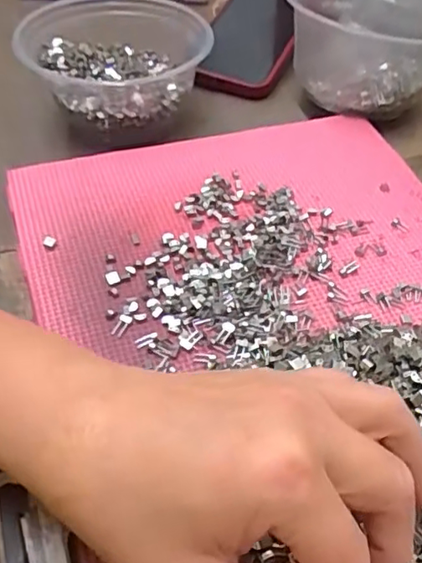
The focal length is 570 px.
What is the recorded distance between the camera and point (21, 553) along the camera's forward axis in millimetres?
215

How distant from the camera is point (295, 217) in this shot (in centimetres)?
37.1

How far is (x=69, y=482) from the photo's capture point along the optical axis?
163 mm

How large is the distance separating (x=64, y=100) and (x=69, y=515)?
13.57 inches

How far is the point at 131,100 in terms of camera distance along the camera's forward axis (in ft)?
1.429

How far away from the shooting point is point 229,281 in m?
0.329

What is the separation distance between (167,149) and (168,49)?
11.6 centimetres

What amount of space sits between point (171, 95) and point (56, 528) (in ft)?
1.074

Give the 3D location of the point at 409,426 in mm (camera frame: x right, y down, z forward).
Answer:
(69, 51, 186)

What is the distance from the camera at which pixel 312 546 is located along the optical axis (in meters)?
0.150

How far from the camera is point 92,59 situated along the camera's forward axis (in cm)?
45.9

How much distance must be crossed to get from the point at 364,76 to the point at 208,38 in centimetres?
12.5

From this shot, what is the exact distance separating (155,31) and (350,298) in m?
0.296

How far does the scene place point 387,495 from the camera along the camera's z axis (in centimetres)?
16.7

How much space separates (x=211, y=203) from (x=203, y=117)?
0.424 ft

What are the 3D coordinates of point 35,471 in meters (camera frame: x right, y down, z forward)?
(-0.052, 0.057, 0.169)

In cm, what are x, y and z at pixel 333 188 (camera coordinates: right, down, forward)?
(8.5, -6.1, 39.3)

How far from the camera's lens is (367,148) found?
43.4 centimetres
